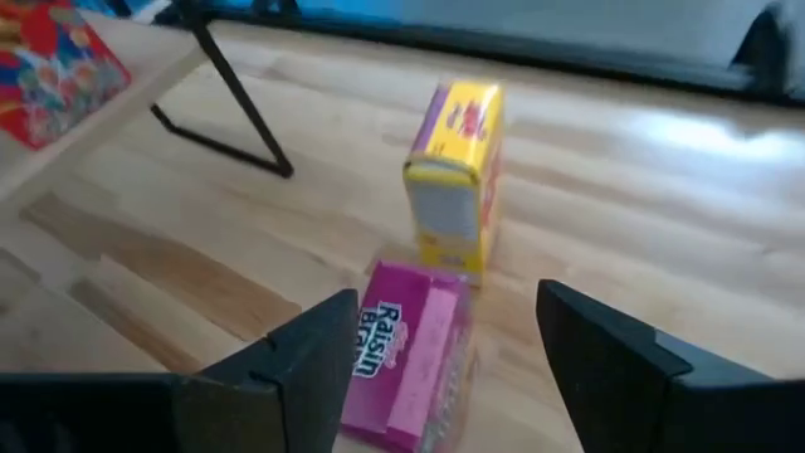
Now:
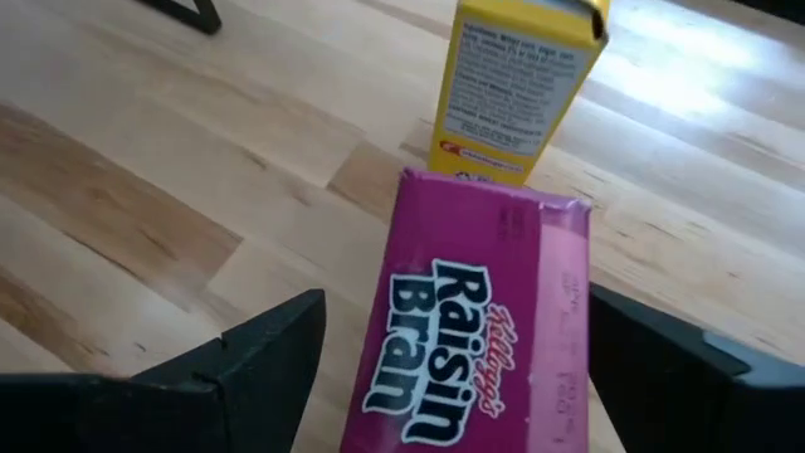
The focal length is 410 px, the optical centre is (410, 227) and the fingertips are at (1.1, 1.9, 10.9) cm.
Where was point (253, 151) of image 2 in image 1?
[317, 254]
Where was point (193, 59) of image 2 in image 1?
[276, 197]
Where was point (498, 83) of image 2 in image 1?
[438, 207]
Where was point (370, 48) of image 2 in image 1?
[391, 174]
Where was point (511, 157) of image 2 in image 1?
[465, 244]
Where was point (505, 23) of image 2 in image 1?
[428, 181]
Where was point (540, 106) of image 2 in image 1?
[464, 216]
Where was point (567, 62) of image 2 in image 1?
[466, 194]
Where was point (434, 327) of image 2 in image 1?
[373, 330]
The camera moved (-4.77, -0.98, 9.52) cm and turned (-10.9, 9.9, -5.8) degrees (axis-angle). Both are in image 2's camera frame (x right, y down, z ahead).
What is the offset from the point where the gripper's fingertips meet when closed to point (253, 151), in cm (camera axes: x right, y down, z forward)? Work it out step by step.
In image 1: (317, 254)
Lens distortion: small
Without the rotation = (317, 254) rotated by (10.9, -9.9, 5.8) degrees = (239, 161)
Parallax in x = 239 - 253 = -14 px
Pixels from centre = 239 - 410 = -171 px
Depth = (focal length · move right - pixels from centre · move ahead) / parallax = (410 · (-4.77) - (-171) · 9.52) / (-14) = (-1955.7 - (-1627.92)) / (-14) = -327.78 / (-14) = 23.4 cm
Right of the camera = (x - centre x) · depth / focal length = (253 - 410) · 23.4 / 410 = -9.0 cm
Down from the camera = (y - centre y) · depth / focal length = (151 - 227) · 23.4 / 410 = -4.3 cm
From the fingertips = (right, down, depth) - fingertips = (-9.0, -4.3, 23.4) - (1.1, 1.9, 10.9) = (-10.1, -6.2, 12.5) cm
Between the fingers? no
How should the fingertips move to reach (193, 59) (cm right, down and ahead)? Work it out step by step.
In image 1: (276, 197)
Lens distortion: small
Without the rotation = (276, 197) rotated by (10.9, -9.9, 5.8) degrees = (193, 92)
Parallax in y = 92 - 59 = 33 px
Pixels from centre = 92 - 227 = -135 px
Depth = (focal length · move down - pixels from centre · move ahead) / parallax = (410 · (-0.98) - (-135) · 9.52) / 33 = (-401.8 - (-1285.2)) / 33 = 883.4 / 33 = 26.8 cm
Right of the camera ≈ -14.3 cm
Down from the camera ≈ -11.1 cm
From the fingertips = (right, down, depth) - fingertips = (-14.3, -11.1, 26.8) - (1.1, 1.9, 10.9) = (-15.4, -13.0, 15.9) cm
Between the fingers? no
